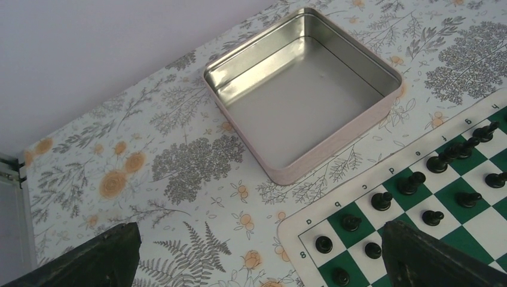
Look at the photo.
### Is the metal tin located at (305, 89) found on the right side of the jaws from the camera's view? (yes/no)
yes

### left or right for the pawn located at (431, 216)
right

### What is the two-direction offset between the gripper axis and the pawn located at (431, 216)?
right by 0.175m; down by 0.105m

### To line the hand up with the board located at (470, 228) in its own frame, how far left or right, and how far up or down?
right by 0.213m; down by 0.115m

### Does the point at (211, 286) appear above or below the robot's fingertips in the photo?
below

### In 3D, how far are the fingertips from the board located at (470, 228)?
0.274m

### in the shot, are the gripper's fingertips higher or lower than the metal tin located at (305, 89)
lower

